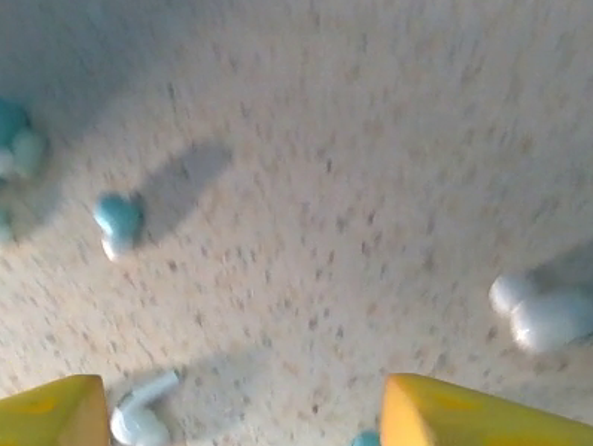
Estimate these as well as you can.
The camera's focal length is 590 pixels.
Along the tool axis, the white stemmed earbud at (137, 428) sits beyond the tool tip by 0.082m.
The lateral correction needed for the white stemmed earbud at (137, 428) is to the left.
